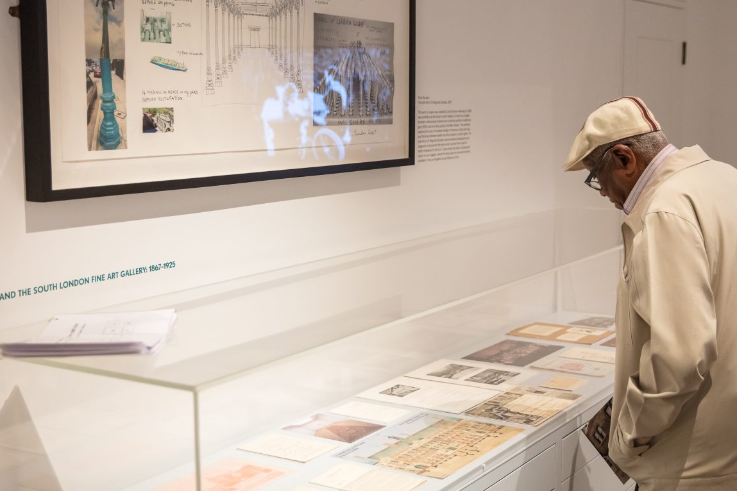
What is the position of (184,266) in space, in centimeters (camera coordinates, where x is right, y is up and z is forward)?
(-52, -6, 266)

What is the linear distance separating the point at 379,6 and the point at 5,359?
1.88 meters

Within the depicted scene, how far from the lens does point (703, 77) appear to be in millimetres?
6220

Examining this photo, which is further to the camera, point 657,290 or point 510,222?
point 510,222

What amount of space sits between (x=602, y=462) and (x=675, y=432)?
0.84 metres

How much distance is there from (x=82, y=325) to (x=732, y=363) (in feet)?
4.97

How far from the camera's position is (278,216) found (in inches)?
117

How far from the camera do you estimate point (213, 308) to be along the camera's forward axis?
2.30 m

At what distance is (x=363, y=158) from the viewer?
128 inches

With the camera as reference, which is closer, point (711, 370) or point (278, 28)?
point (711, 370)

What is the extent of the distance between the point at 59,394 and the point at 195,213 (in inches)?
35.1

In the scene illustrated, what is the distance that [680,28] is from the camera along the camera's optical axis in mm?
5796

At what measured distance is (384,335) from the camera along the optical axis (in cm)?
243

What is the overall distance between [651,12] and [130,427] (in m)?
4.47

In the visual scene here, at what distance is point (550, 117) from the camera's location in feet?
14.6

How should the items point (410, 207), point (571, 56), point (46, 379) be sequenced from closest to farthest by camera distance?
point (46, 379)
point (410, 207)
point (571, 56)

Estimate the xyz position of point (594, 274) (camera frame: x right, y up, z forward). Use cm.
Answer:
(89, -11, 363)

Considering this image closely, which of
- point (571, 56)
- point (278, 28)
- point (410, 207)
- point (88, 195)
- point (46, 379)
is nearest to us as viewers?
point (46, 379)

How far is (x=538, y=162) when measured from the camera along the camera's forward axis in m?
4.40

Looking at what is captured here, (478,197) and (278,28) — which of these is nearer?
(278,28)

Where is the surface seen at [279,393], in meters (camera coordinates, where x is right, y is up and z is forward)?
(-0.20, -0.33, 2.09)

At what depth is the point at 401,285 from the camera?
275cm

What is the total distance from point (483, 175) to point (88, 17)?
210 cm
